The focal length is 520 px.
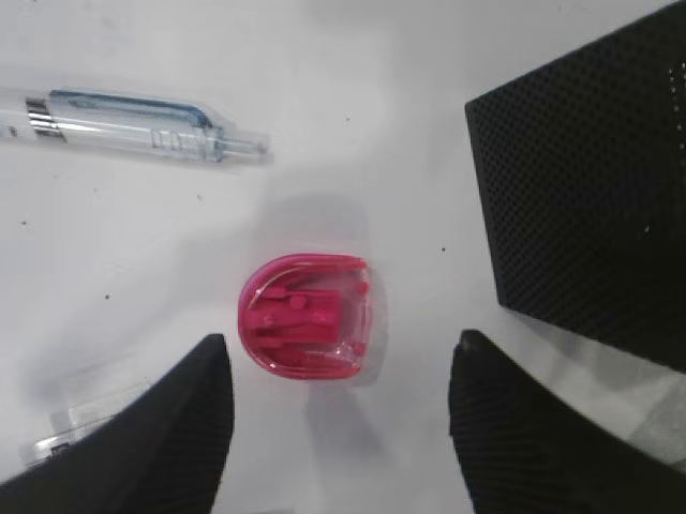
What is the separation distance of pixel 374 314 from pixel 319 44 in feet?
0.295

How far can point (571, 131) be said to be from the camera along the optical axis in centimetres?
12.7

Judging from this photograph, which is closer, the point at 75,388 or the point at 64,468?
the point at 64,468

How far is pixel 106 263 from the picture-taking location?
0.159m

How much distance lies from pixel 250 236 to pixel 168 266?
0.086 feet

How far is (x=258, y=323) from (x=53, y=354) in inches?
2.46

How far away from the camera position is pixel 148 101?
155 millimetres

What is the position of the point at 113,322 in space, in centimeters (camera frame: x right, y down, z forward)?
(-7.0, 2.6, 16.0)

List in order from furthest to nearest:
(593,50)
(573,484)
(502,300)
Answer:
(502,300), (593,50), (573,484)

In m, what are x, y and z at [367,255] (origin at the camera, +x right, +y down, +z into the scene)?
(0.007, 0.006, 0.174)

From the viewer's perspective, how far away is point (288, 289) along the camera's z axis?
0.515ft

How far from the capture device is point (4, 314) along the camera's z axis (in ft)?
0.506

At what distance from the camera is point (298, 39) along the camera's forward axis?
16.8cm

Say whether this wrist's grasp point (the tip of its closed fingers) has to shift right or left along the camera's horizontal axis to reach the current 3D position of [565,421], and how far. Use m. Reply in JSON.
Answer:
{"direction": "right", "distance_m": 0.035}

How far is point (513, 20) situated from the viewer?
0.181 meters

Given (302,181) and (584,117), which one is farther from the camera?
(302,181)

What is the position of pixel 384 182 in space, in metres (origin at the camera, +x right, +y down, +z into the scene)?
(0.013, -0.018, 0.174)

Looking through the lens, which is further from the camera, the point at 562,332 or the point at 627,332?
the point at 562,332

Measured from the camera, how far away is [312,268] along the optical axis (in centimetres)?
15.7

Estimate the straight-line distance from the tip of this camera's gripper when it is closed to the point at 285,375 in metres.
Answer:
0.040

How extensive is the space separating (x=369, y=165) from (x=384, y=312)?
4.9cm

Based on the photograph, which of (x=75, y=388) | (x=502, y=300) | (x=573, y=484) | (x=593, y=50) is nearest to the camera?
(x=573, y=484)

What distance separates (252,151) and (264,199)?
1.6 centimetres

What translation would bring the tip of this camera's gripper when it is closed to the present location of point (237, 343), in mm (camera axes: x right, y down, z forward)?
(-33, 8, 46)

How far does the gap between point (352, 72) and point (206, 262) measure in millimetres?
77

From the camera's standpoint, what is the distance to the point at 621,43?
10.6cm

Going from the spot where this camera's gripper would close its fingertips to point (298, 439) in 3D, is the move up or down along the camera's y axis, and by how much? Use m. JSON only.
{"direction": "down", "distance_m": 0.041}
